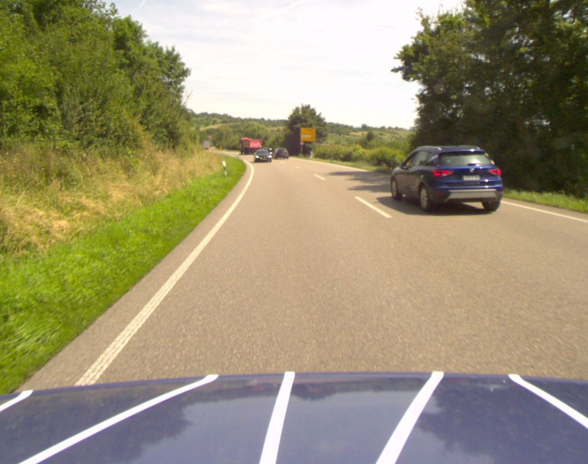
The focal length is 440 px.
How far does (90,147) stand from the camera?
15.3 metres

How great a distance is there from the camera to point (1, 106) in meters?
10.3

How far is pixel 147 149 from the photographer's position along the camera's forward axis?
21.1 metres

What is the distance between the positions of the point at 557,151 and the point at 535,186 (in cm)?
784

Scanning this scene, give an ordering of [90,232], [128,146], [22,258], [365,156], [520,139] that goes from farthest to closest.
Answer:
[365,156] → [128,146] → [520,139] → [90,232] → [22,258]

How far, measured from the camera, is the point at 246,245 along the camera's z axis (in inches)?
308

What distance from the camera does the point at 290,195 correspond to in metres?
15.3

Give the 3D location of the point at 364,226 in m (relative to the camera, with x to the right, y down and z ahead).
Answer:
(1.46, -0.16, 9.31)

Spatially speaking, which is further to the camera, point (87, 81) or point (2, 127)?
point (87, 81)

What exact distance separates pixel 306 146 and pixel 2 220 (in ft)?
210

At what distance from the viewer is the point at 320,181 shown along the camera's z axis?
68.3 feet

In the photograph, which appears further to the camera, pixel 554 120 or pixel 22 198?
pixel 554 120

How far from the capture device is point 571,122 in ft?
43.7

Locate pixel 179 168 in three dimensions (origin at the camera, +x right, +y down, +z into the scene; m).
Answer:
(-5.55, -3.12, 20.90)

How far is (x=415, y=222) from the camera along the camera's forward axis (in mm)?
9620

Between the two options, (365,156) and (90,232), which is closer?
(90,232)

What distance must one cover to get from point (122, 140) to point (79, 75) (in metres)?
3.21

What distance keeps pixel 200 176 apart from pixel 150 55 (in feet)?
90.1

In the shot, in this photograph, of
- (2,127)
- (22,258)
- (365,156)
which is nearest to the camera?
(22,258)

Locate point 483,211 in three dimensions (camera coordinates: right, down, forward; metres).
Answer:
(3.36, -0.40, 7.83)

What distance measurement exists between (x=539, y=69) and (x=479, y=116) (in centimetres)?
460

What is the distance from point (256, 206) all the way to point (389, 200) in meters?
4.07

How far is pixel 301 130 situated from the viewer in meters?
70.2
